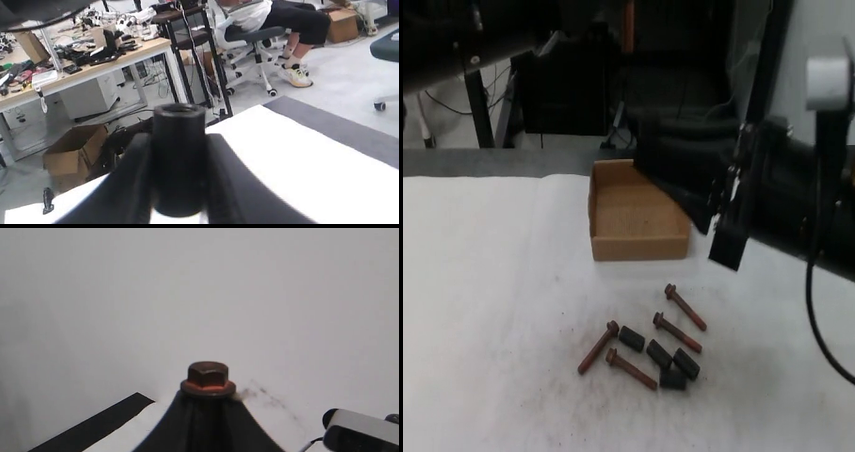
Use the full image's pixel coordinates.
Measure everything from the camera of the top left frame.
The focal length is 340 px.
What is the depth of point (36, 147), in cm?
262.7
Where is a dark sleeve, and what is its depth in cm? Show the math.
Location: (179, 172)
Edges: (179, 103), (179, 217)
Size in the image = 217 - 103 = 114 px
Physical size ≈ 3.4 cm
Distance from the camera = focal length * physical size / size in the image = 340 * 3.4 / 114 = 10.1 cm
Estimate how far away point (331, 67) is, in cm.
265.6
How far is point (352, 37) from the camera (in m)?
3.033
